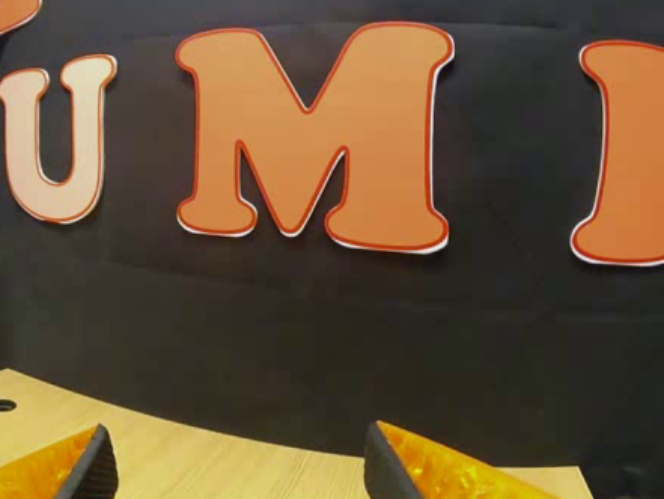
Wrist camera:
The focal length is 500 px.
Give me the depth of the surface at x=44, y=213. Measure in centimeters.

57.1cm

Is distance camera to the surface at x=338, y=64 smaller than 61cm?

yes

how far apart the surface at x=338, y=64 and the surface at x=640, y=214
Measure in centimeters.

32.6cm

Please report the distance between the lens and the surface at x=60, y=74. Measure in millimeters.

528mm

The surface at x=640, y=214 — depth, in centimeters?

37.9cm

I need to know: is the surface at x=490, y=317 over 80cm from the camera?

no

